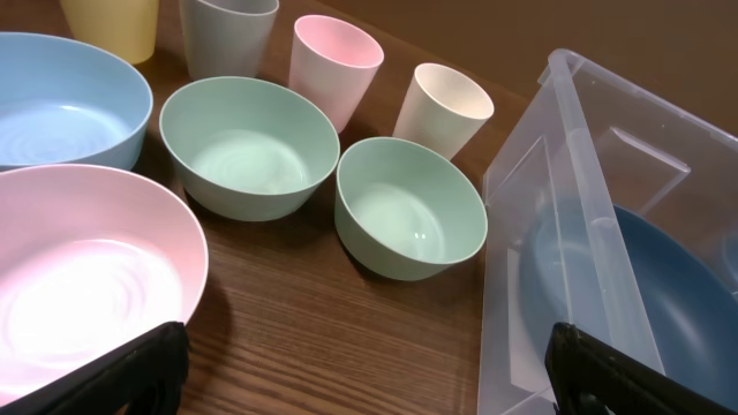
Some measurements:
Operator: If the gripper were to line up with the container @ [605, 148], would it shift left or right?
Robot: right
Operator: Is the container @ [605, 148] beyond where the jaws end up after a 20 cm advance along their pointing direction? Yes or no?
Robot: yes
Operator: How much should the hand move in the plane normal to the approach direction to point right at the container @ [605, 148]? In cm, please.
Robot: right 23.1 cm, then down 3.5 cm
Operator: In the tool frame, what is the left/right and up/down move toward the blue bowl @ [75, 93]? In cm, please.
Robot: left 21.3 cm, then up 2.9 cm
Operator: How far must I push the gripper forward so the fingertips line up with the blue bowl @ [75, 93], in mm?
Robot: 206 mm
